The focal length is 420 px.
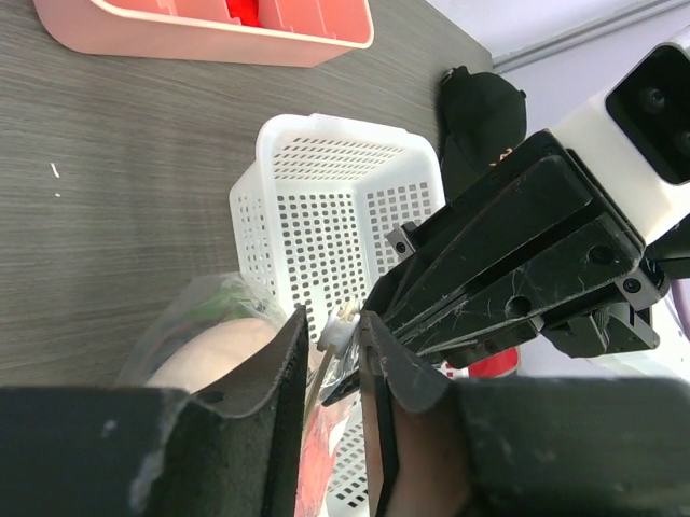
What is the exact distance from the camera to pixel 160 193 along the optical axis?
0.355m

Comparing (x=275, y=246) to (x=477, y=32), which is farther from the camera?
(x=477, y=32)

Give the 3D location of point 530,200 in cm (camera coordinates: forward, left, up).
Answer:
(15.5, -6.8, 2.2)

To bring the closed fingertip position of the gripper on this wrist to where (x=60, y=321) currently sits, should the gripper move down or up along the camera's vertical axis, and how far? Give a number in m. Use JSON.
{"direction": "down", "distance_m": 0.024}

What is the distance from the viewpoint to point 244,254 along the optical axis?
0.392 metres

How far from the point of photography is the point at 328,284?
486 millimetres

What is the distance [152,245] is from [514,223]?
29.1 centimetres

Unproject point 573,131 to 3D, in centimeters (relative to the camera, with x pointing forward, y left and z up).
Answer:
(16.5, -8.9, 5.1)

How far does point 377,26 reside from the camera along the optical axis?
2.035 feet

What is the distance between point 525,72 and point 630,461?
1.084m

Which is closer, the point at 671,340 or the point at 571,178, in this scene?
the point at 571,178

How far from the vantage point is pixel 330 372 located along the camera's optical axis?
6.21 inches

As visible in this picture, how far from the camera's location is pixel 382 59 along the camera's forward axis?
622 mm

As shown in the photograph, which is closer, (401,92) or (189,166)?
(189,166)

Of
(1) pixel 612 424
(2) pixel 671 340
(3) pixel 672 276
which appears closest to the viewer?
(1) pixel 612 424

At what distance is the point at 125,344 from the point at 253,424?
1.068 ft

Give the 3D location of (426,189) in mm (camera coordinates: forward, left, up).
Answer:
(500, -95, 85)

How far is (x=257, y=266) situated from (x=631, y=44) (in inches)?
34.84

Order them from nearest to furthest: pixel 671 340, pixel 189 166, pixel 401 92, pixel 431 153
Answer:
1. pixel 671 340
2. pixel 189 166
3. pixel 431 153
4. pixel 401 92

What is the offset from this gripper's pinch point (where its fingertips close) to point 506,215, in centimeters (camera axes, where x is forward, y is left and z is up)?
(0.9, -6.3, 3.5)

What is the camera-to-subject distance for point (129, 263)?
0.331 m

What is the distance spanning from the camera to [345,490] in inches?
15.00

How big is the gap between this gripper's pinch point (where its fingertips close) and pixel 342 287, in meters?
0.354

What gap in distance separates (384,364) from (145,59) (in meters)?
0.371

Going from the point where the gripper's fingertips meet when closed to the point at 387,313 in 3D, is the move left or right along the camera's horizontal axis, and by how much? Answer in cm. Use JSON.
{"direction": "right", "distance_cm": 1.9}

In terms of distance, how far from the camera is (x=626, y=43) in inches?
32.27

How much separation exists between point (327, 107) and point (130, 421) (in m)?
0.530
